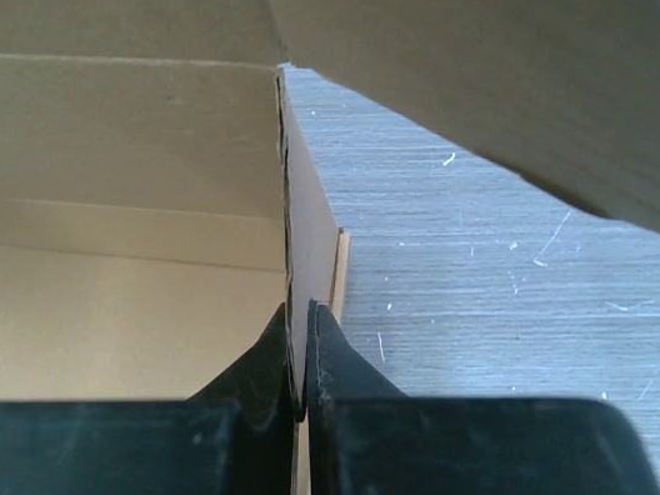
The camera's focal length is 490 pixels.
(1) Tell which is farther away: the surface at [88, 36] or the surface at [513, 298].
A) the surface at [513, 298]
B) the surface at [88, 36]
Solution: A
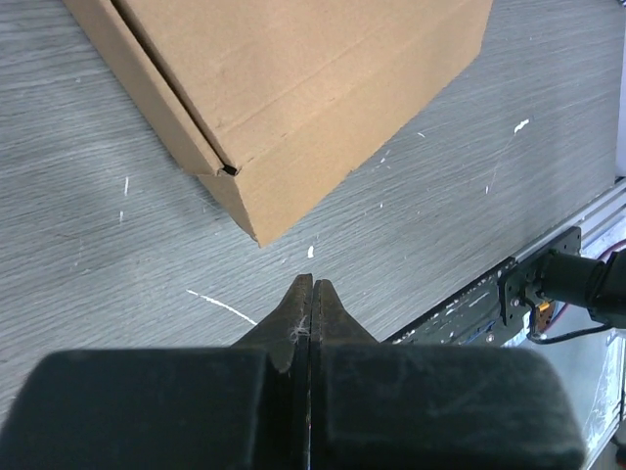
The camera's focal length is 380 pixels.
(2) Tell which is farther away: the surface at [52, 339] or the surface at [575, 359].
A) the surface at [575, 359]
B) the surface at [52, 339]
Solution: A
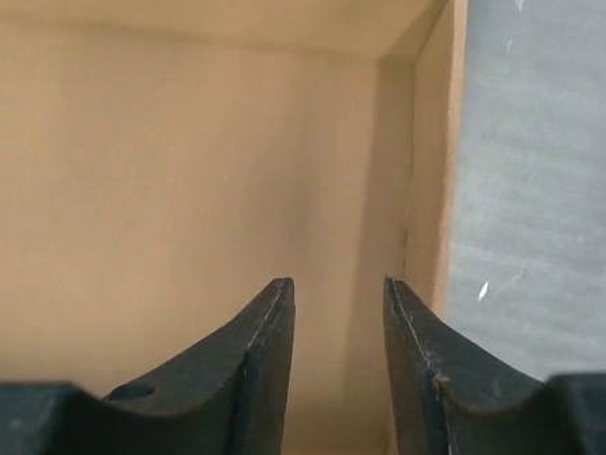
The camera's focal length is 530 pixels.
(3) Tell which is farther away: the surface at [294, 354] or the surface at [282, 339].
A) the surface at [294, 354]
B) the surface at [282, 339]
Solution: A
